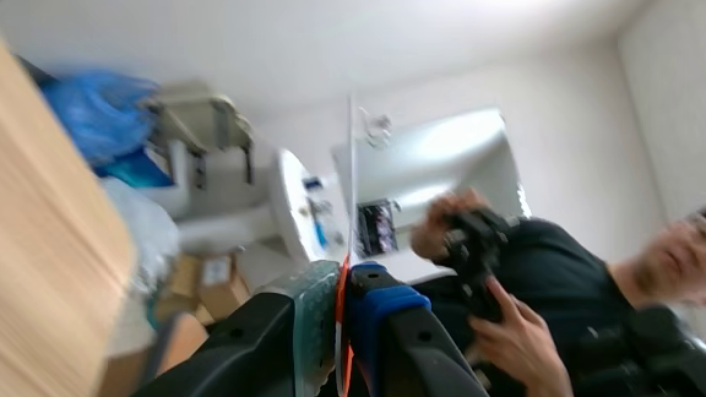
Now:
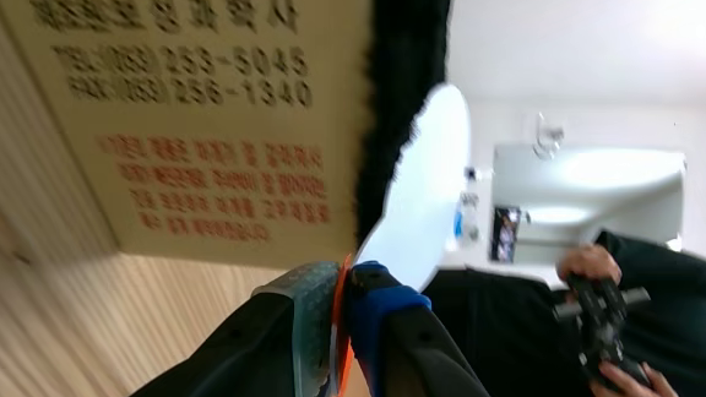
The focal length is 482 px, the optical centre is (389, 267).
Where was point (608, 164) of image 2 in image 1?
[440, 137]
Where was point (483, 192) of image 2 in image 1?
[334, 197]
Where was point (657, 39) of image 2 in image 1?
[435, 13]
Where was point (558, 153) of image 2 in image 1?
[392, 139]
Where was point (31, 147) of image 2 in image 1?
out of view
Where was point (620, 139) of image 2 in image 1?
[442, 110]
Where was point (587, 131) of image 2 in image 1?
[411, 112]
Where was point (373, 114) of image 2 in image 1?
moved
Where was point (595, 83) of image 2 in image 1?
[400, 67]
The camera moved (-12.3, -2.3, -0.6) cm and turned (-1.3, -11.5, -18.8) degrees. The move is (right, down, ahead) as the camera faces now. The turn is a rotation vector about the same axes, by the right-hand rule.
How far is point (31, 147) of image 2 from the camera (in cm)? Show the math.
Same point in image 1: out of view, so can't triangulate
Depth ≈ 13.8 cm
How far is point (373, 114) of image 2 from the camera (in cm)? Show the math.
Same point in image 1: it moved, so can't triangulate
Depth ≈ 11.7 cm
